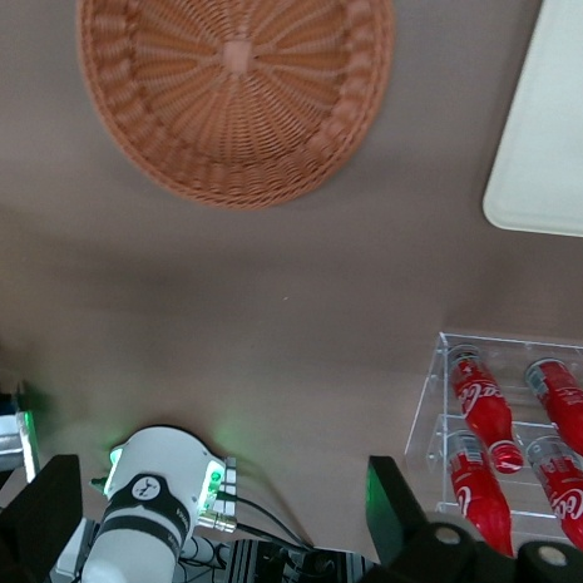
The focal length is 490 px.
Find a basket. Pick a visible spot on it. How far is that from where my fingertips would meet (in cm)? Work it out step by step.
Where the fingertips would meet: pixel (228, 463), depth ≈ 16.3 cm
Basket: pixel (236, 89), depth ≈ 50.6 cm
Forward = object depth - fingertip depth = 50.6 - 16.3 = 34.3 cm
Right of the fingertips ≈ -1.7 cm
Down from the fingertips ≈ -28.0 cm
Total distance = √(forward² + right² + down²) = √(34.3² + (-1.7)² + (-28.0)²) = 44.3 cm
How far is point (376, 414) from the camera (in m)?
0.71
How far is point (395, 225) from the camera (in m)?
0.57
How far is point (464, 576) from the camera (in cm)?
9.4
